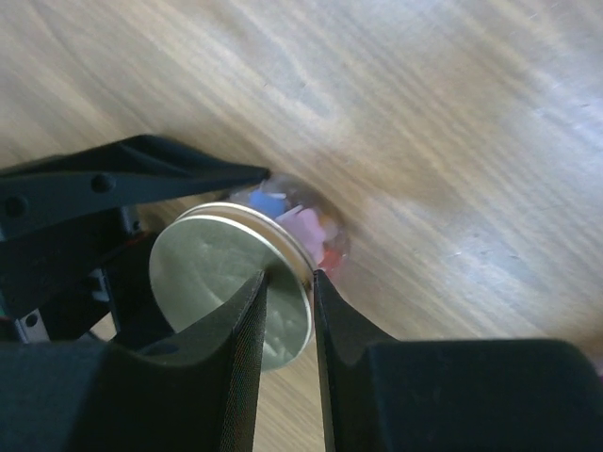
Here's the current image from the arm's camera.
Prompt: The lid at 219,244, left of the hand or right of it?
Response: left

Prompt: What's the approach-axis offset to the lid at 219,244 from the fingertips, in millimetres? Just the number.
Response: 13

